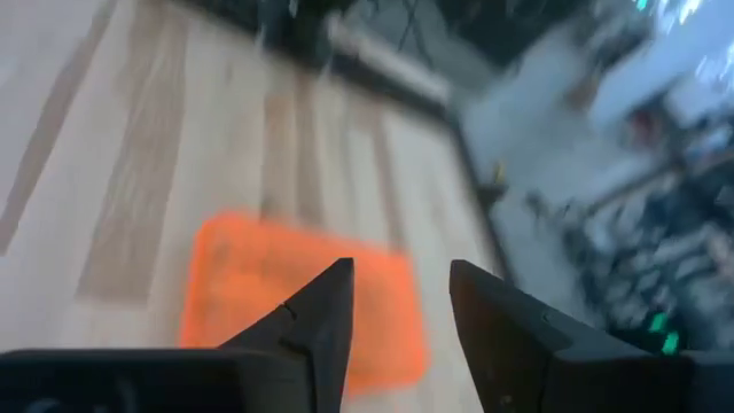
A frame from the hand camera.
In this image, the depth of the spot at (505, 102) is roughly 3.72 m.
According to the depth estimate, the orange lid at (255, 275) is 0.34 m from the camera.
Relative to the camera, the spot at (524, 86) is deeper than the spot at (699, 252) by 1.82 m.
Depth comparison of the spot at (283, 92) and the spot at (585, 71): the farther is the spot at (585, 71).
